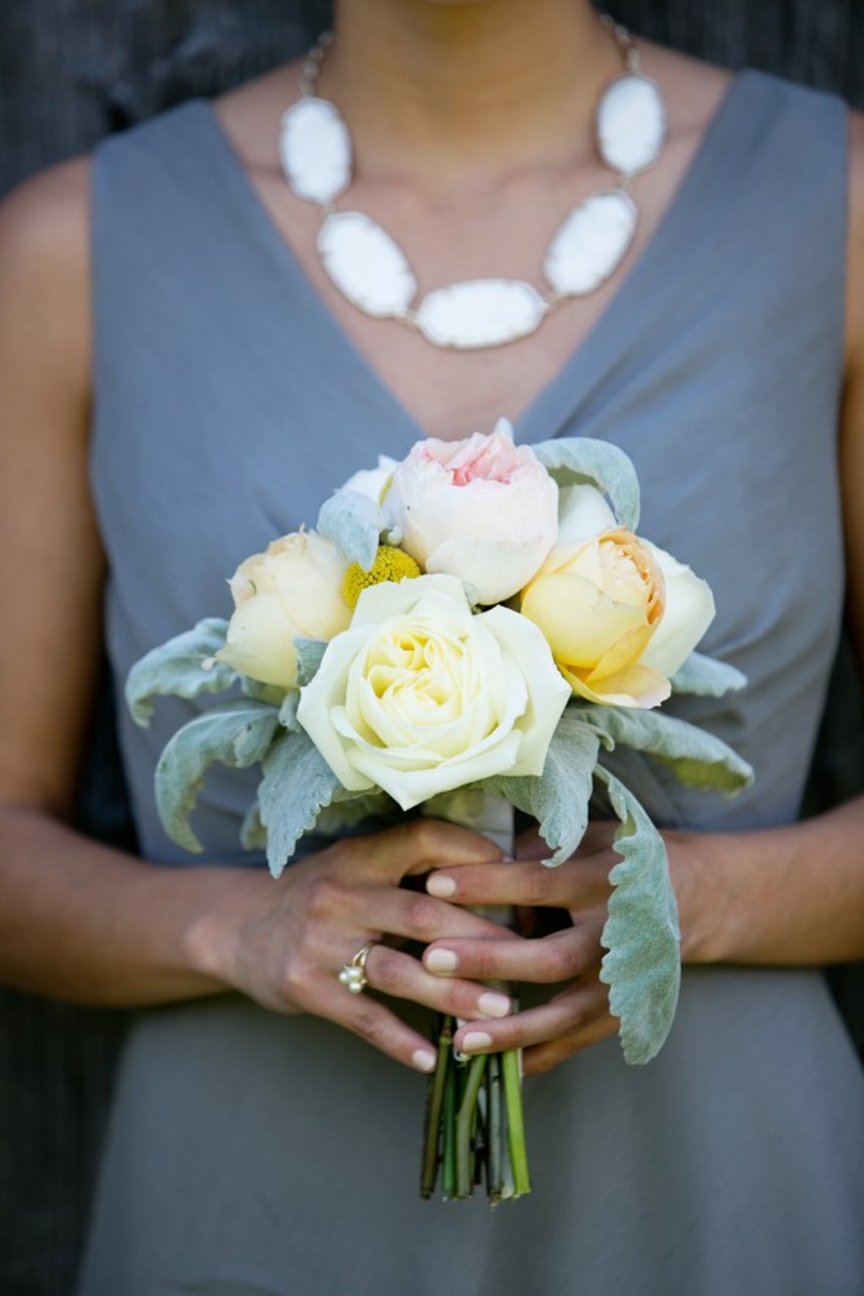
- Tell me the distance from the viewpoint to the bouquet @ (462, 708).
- About 31.4 inches.
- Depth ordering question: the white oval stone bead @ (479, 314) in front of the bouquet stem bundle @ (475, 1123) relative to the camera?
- Nope.
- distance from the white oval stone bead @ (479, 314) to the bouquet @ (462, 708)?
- About 11.5 inches.
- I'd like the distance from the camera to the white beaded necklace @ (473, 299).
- About 41.1 inches.
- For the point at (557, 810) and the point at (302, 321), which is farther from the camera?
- The point at (302, 321).
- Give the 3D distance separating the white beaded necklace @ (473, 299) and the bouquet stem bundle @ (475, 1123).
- About 14.0 inches.
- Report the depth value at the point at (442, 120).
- About 42.2 inches.
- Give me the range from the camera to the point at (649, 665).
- About 33.3 inches.
